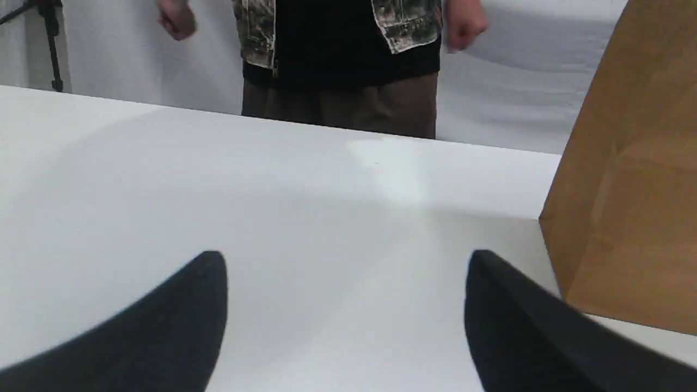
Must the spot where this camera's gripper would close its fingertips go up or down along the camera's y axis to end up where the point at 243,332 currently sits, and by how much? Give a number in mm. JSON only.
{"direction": "down", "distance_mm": 85}

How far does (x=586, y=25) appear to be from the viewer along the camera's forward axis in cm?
101.4

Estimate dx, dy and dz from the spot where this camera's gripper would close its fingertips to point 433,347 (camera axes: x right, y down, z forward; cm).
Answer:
(6.2, 9.8, 22.6)

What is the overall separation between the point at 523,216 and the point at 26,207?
46.9 cm

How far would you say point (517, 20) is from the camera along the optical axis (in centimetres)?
103.6

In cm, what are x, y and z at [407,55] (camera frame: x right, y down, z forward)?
(9.8, -16.9, 74.2)

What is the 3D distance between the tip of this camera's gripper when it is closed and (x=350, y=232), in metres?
0.332

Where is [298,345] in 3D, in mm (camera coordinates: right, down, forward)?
(-30, 122, 336)

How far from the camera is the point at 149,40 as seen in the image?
121.1 centimetres

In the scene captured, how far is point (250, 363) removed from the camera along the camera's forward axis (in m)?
0.319

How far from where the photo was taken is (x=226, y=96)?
48.91 inches

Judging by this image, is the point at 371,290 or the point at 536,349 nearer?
the point at 536,349

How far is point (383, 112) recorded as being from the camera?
78.5 cm

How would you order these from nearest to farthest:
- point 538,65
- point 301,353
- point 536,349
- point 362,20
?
point 536,349 < point 301,353 < point 362,20 < point 538,65

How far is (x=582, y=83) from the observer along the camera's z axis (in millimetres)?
1069

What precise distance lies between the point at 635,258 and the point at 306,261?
0.249 meters

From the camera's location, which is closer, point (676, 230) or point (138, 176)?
point (676, 230)

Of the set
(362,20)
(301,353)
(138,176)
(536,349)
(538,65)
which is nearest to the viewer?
(536,349)

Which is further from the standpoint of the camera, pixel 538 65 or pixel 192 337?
pixel 538 65

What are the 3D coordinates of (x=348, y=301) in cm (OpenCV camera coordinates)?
(0.4, 10.3, 37.7)

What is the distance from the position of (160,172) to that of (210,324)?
0.432 m

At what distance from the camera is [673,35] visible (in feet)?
1.017

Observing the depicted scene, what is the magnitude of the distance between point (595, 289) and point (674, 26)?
0.644 feet

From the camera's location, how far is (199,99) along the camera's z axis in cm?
125.5

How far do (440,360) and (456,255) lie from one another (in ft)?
0.393

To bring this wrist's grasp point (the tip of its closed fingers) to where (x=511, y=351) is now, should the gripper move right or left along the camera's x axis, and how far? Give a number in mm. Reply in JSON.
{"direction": "right", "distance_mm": 31}

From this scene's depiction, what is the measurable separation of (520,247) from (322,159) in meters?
0.234
